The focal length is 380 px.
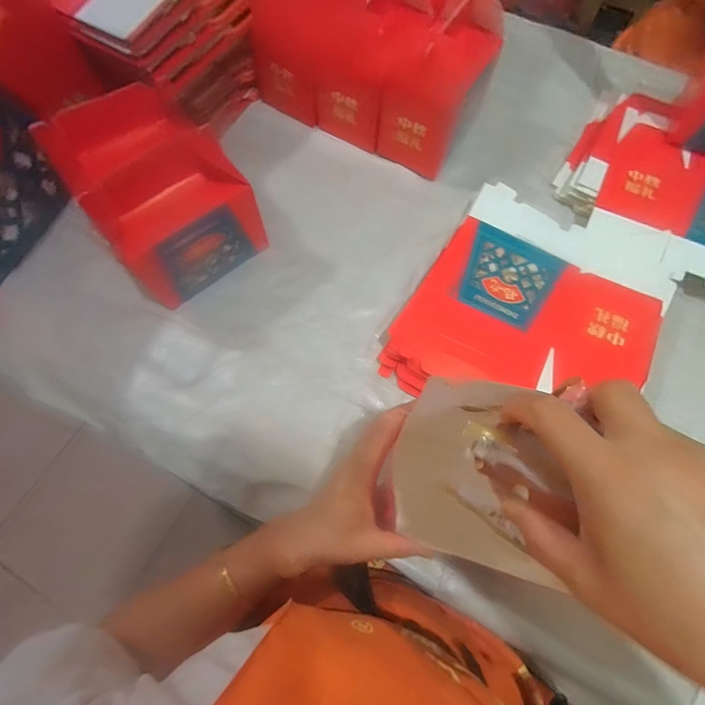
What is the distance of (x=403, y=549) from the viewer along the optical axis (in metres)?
0.330

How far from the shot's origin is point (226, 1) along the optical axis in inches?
20.65

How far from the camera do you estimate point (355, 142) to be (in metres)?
0.614

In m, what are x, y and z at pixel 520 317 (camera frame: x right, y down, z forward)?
(0.204, -0.042, 0.467)

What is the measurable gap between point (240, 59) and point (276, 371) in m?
0.489

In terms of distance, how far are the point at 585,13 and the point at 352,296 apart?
1.853 meters

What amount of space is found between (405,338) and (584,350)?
0.216 m

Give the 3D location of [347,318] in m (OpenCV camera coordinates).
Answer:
(-0.006, -0.046, 0.513)

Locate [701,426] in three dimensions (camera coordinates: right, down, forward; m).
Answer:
(0.412, 0.088, 0.453)

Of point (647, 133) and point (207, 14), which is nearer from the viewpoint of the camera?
point (207, 14)

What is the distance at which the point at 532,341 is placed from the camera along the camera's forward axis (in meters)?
0.461

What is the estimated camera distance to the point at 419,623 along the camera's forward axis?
0.359m

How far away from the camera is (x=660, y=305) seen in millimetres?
479

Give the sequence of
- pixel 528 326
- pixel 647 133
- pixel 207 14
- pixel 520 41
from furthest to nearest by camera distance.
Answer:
pixel 520 41
pixel 647 133
pixel 207 14
pixel 528 326

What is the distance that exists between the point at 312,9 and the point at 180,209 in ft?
1.104

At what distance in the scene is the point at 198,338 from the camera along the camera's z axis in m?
0.508

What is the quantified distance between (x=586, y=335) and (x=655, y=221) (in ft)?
0.692

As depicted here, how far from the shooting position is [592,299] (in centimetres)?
48.1

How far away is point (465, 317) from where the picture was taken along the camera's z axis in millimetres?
462

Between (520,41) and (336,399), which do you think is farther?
(520,41)

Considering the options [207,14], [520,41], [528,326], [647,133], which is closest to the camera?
[528,326]

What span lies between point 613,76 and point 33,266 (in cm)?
103.7
